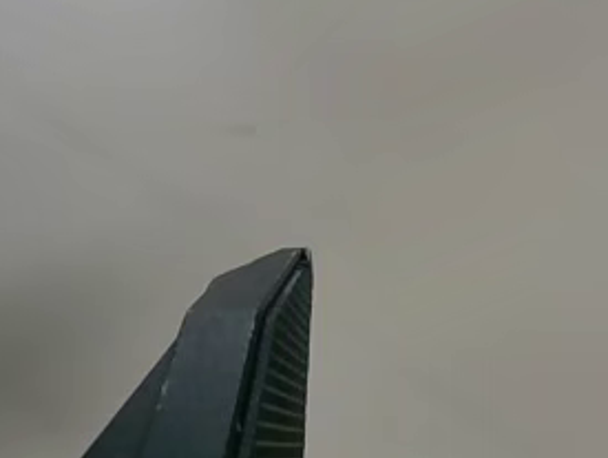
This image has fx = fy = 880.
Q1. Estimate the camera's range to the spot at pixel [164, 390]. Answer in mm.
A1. 73

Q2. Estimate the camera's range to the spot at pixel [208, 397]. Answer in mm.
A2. 70

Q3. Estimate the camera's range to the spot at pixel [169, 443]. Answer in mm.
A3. 68

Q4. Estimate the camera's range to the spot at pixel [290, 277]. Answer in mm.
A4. 91

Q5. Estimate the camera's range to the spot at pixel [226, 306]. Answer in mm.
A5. 80

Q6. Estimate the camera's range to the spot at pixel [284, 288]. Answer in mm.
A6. 87

